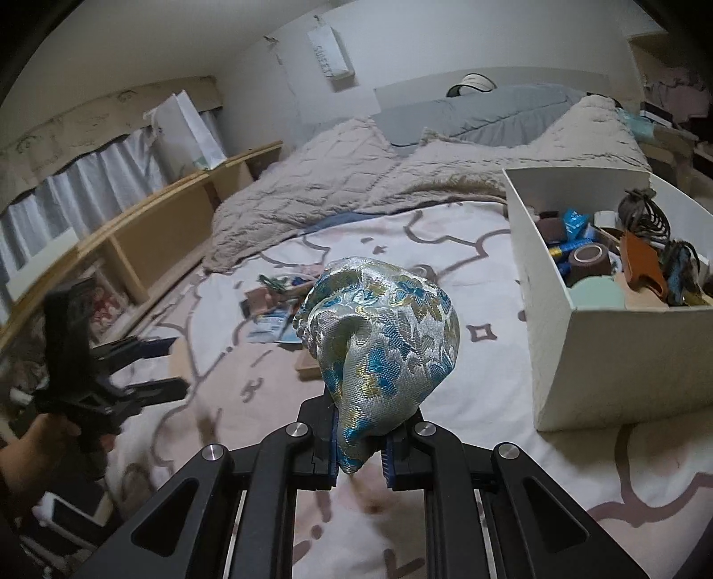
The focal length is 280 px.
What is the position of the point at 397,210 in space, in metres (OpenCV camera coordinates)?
(0.084, -0.211, 0.575)

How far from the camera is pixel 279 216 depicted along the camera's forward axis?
705 mm

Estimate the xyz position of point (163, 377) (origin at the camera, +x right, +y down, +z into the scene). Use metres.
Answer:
(-0.320, 0.116, 0.358)

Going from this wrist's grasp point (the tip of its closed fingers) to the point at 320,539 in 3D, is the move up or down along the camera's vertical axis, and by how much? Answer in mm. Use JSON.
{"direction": "down", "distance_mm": 126}

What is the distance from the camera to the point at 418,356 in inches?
3.16

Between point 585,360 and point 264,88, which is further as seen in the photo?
point 264,88

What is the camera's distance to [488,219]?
0.419 m

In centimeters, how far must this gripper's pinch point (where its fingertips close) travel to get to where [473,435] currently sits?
11.0

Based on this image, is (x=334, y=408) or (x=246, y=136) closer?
(x=334, y=408)

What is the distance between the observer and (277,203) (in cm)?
72.3

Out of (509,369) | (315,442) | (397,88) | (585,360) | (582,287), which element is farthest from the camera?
(397,88)

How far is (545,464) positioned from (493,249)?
0.306m

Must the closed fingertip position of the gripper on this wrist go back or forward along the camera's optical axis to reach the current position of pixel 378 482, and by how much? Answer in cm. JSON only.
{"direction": "forward", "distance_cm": 3.9}

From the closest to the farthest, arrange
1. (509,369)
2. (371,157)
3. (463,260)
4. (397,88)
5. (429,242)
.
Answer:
(509,369) → (463,260) → (429,242) → (371,157) → (397,88)

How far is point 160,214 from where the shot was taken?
884mm

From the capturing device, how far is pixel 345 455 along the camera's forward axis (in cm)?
7.5

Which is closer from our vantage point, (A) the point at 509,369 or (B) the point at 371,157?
(A) the point at 509,369

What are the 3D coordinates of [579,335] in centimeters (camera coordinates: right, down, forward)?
(10.3, 1.3, 9.7)

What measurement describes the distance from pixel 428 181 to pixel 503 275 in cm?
31.2

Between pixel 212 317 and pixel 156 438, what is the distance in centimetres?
27.0

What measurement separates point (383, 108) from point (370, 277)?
4.239 feet

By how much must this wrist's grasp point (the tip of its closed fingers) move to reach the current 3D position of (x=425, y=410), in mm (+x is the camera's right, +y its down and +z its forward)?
(53, 48, 77)

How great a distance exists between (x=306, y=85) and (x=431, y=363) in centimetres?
148.4

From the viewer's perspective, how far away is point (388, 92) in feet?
3.159

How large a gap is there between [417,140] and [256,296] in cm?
74.1

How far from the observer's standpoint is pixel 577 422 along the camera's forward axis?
0.132 meters

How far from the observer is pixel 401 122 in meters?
0.789
